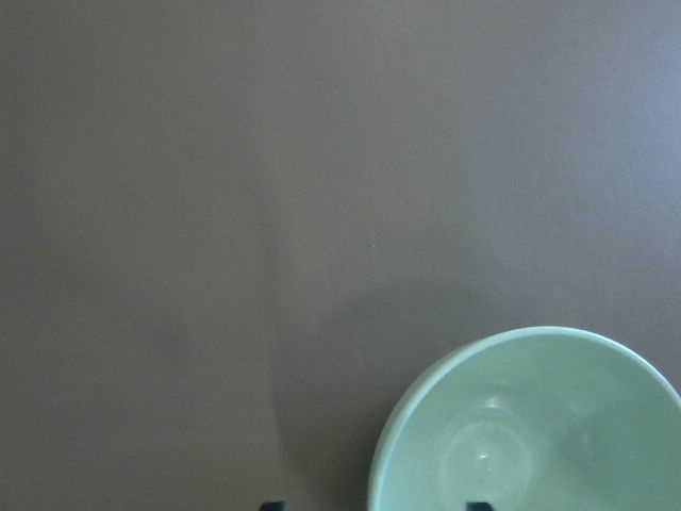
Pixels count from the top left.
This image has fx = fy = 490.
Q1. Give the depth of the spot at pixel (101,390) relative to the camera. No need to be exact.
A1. 0.20 meters.

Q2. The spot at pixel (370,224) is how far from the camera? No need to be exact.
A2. 0.23 meters.

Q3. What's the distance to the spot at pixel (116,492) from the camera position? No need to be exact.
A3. 0.20 meters.

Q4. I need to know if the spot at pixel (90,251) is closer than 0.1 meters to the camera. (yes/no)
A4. No.

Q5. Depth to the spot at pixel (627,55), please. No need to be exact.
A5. 0.26 meters.

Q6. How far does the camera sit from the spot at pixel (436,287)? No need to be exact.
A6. 0.23 meters.

